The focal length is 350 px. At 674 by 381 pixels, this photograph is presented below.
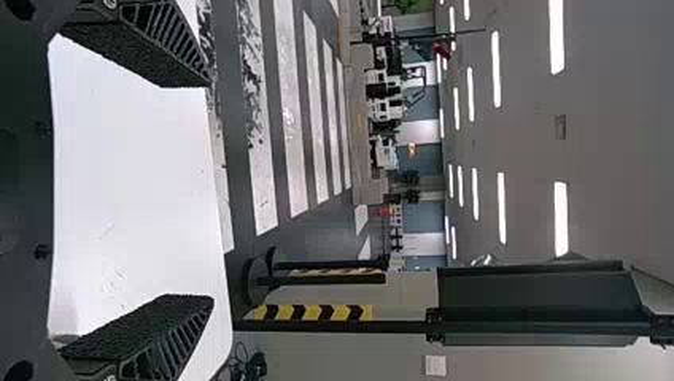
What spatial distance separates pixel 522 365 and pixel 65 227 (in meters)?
2.392

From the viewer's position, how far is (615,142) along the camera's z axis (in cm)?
270.1

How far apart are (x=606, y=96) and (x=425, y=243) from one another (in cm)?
893.6

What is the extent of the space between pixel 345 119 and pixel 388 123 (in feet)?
13.311

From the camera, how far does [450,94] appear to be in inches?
403.98

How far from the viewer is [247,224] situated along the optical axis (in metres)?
2.303

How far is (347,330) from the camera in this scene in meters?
1.391

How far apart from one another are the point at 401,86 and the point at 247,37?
309.29 inches

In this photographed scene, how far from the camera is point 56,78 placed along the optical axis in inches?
12.74

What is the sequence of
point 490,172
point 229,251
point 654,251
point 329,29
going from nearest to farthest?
point 229,251, point 654,251, point 329,29, point 490,172

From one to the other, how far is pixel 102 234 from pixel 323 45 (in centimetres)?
490.1

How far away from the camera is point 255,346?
2282mm

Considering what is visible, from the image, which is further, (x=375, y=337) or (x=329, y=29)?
(x=329, y=29)

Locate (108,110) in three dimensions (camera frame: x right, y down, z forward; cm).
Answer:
(-25.8, -8.7, 37.9)

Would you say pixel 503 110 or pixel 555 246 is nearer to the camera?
pixel 555 246

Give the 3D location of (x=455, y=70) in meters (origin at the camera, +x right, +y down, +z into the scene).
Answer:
(3.215, -3.377, 9.794)

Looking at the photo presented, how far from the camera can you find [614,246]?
278.4 cm

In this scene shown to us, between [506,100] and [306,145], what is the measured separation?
3.557 metres

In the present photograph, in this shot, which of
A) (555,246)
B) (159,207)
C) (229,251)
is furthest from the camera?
(555,246)

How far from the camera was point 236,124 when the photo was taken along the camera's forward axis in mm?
2228

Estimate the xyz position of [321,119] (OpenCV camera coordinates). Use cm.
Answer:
(-26.7, -90.3, 450.4)

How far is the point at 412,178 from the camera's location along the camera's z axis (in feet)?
37.798

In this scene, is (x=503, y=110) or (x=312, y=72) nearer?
(x=312, y=72)
